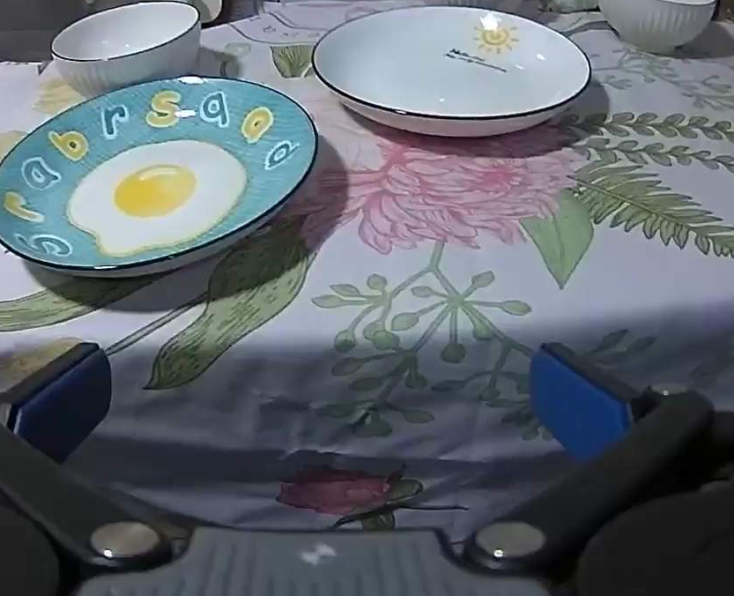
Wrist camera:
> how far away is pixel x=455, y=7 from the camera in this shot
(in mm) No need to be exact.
approx. 512 millimeters
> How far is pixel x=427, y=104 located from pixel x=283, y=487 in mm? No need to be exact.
approx. 275 millimeters
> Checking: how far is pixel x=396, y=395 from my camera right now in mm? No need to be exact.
approx. 327 millimeters
